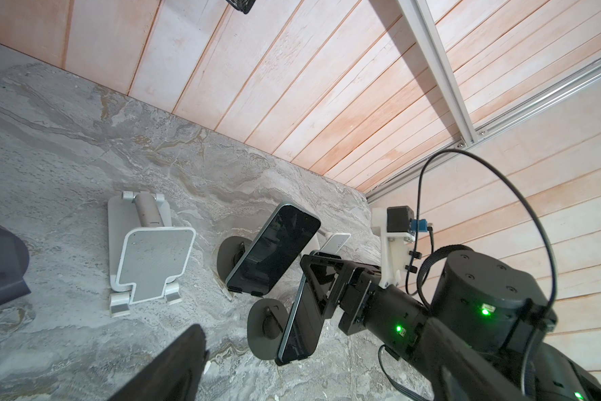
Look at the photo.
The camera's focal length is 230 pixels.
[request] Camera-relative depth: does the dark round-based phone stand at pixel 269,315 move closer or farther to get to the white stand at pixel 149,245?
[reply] Closer.
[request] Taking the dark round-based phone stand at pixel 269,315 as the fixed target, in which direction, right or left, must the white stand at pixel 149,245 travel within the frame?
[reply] Right.
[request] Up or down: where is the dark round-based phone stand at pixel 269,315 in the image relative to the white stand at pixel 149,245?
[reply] Down.
